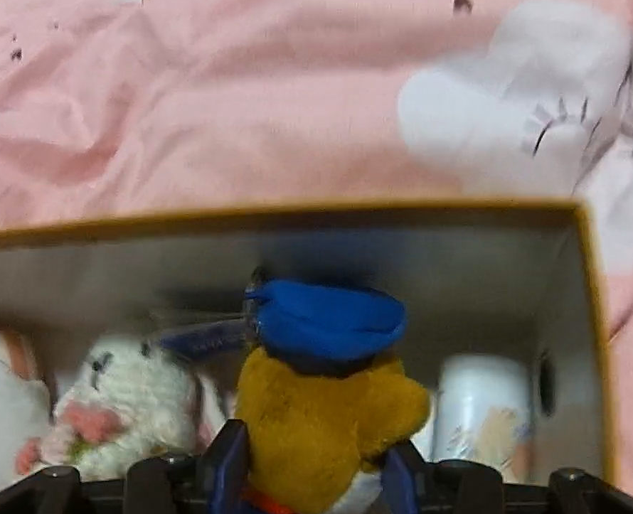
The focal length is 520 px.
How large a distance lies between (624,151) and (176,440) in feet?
0.867

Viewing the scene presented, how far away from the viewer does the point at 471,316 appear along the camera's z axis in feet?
0.616

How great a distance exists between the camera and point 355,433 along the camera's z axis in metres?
0.127

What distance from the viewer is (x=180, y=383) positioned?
0.202 m

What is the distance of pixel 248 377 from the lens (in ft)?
0.459

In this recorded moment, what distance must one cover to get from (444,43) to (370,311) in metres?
0.177

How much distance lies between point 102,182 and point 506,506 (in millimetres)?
293

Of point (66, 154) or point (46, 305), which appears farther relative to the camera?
point (66, 154)

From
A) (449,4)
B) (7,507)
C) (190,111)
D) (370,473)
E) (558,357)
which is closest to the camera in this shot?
(7,507)

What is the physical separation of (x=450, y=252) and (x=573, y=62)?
6.49 inches

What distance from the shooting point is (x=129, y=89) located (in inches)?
12.86

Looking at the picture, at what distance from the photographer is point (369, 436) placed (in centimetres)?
12.6

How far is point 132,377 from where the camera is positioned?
20.0 cm

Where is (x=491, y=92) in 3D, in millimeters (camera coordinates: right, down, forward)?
(87, -85, 250)

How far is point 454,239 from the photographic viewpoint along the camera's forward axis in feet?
0.462

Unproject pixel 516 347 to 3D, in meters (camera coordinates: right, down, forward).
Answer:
(0.078, 0.034, 0.196)

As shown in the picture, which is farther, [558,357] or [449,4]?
[449,4]

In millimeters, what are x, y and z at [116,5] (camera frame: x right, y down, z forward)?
(-145, -188, 342)

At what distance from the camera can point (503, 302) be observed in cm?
17.5

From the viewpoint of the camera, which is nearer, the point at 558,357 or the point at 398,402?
the point at 398,402

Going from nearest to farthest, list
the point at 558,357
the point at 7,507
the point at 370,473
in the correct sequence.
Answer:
the point at 7,507
the point at 370,473
the point at 558,357

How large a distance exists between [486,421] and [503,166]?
0.123 m
